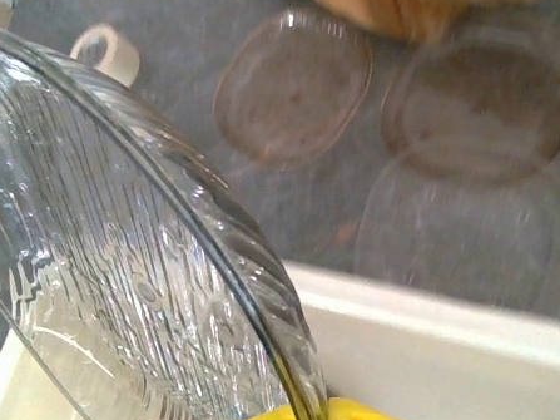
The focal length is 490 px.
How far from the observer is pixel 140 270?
0.143 metres

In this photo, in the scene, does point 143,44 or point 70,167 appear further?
point 143,44

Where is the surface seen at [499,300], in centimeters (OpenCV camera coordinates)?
(15.2, 6.2, 32.5)

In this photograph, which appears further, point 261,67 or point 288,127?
point 261,67

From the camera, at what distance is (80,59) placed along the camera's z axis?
1.832 feet

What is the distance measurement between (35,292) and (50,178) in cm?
4.6

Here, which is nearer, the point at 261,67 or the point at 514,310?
the point at 514,310

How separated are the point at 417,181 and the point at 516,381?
0.162 m

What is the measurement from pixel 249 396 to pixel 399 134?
0.305 meters

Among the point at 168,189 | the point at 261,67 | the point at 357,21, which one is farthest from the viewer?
the point at 261,67

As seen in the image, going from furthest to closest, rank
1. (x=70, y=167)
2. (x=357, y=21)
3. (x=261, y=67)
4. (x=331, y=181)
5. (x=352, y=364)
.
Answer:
(x=261, y=67)
(x=357, y=21)
(x=331, y=181)
(x=352, y=364)
(x=70, y=167)

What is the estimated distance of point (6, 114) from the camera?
0.136 m

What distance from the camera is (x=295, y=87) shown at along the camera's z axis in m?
0.460

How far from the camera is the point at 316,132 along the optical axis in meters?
0.435

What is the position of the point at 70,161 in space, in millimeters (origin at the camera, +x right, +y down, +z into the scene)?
(-55, -13, 136)

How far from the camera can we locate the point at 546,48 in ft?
1.196

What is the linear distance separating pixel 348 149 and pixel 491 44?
0.463ft

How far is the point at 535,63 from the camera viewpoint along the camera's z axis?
36.5cm

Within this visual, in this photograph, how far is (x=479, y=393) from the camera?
311 mm

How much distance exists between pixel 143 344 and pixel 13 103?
0.253ft

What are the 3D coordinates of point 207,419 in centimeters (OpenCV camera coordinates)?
(-2.2, 6.4, 14.9)

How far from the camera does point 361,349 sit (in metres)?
0.355

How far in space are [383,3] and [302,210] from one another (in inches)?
6.78
